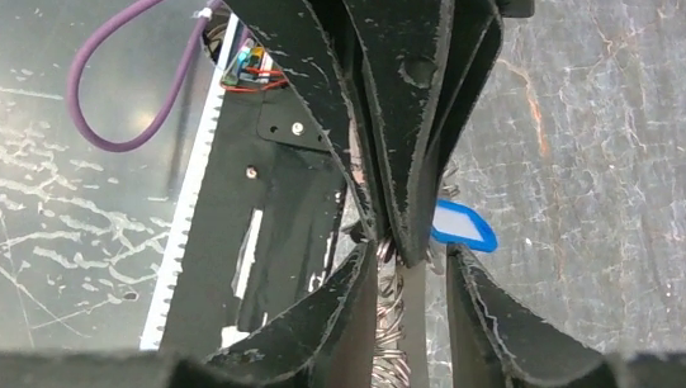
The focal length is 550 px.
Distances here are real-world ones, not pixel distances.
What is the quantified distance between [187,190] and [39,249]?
0.12 meters

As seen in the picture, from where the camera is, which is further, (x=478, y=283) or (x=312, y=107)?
(x=312, y=107)

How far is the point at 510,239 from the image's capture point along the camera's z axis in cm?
45.5

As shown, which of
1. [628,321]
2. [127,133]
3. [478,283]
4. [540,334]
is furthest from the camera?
[127,133]

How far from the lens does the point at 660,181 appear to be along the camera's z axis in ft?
1.52

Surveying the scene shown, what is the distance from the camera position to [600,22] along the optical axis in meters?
0.50

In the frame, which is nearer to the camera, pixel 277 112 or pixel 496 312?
pixel 496 312

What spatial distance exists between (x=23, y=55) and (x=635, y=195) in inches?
21.31

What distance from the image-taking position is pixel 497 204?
0.46m

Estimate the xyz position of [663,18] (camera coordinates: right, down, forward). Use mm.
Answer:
(314, -173, 498)

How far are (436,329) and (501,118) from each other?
0.635 ft

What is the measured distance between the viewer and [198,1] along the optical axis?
50.5cm

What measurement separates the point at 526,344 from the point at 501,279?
0.39 meters

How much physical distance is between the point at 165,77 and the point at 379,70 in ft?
1.36

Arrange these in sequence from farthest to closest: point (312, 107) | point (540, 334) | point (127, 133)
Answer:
point (127, 133) → point (312, 107) → point (540, 334)

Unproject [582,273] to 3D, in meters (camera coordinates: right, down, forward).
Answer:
(0.206, 0.068, 0.448)

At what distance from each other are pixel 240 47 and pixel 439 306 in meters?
0.28

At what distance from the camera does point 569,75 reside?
487 millimetres

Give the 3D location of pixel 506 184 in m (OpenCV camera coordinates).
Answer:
(0.144, -0.008, 0.466)

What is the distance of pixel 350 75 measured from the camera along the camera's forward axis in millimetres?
121

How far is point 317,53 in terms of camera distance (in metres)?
0.12

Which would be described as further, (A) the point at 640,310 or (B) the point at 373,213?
(A) the point at 640,310

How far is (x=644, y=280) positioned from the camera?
0.44 m
